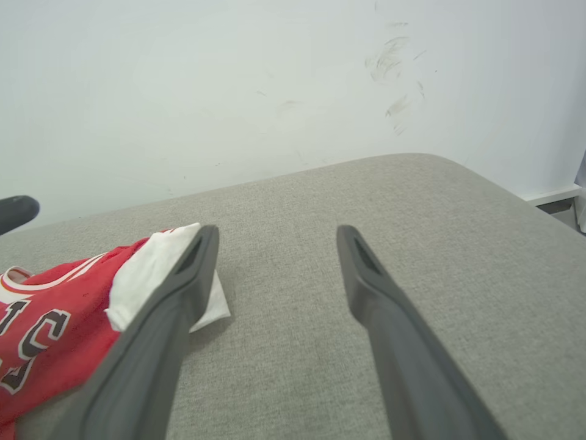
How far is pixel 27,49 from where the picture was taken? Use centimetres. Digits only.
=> 42
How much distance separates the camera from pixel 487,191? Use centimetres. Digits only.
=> 35
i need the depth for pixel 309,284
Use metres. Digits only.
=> 0.25
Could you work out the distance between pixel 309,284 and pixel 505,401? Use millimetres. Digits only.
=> 139
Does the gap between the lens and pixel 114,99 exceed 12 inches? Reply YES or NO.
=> YES
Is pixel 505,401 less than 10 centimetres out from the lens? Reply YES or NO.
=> NO
